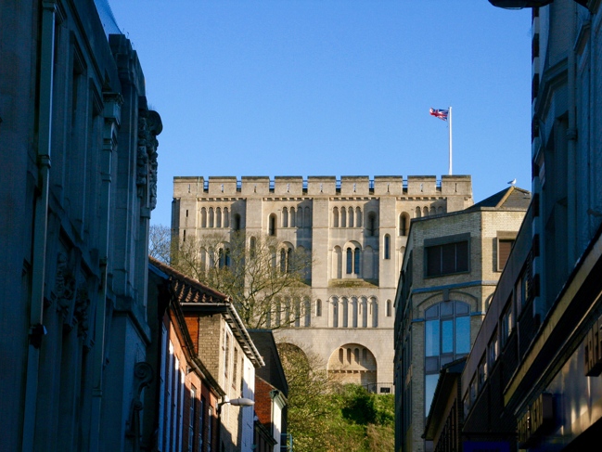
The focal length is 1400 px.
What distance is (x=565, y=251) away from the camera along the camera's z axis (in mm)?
17545

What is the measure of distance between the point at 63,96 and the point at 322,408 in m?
59.3

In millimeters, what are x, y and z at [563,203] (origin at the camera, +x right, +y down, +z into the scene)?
(3350, -284, 17795)

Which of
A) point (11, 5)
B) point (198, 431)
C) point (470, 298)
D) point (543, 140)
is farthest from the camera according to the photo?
point (470, 298)

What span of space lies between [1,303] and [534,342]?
709 centimetres

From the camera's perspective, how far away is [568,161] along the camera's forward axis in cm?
1698

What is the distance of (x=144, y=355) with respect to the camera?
1009 inches

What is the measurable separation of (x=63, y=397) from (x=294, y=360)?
195 feet

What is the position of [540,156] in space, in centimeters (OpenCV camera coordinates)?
(340, -99, 1983)

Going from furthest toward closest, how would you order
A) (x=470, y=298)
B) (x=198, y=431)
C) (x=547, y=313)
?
1. (x=470, y=298)
2. (x=198, y=431)
3. (x=547, y=313)

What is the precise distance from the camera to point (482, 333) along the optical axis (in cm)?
3094

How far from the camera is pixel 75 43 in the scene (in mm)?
17687

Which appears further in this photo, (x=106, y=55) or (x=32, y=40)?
(x=106, y=55)

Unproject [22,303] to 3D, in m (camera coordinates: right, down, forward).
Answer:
(-2.70, 0.75, 13.57)

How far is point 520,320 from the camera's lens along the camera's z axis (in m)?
21.6

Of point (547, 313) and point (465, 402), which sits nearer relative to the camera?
point (547, 313)

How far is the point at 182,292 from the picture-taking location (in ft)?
127

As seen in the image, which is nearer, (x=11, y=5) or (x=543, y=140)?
(x=11, y=5)

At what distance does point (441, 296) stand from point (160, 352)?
27.1 metres

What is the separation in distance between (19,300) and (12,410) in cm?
107

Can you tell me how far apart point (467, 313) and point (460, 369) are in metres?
12.4

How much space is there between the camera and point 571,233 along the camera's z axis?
16.7 m

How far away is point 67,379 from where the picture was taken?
1748 cm
